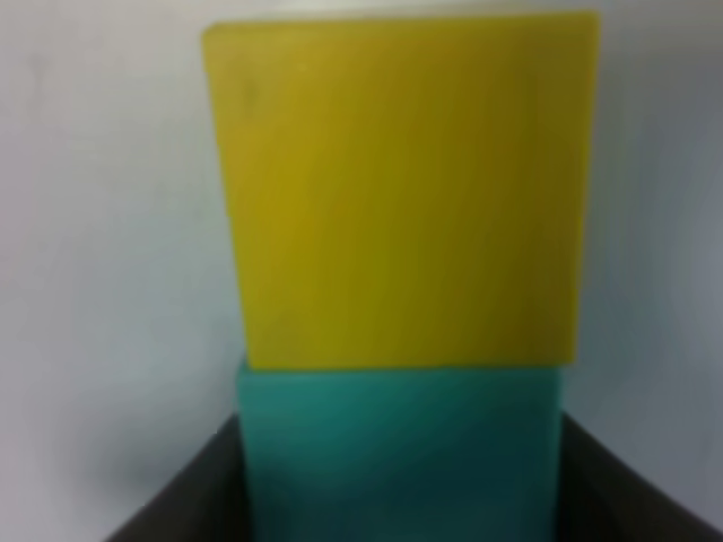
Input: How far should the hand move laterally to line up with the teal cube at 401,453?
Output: Close to 0.1 centimeters right.
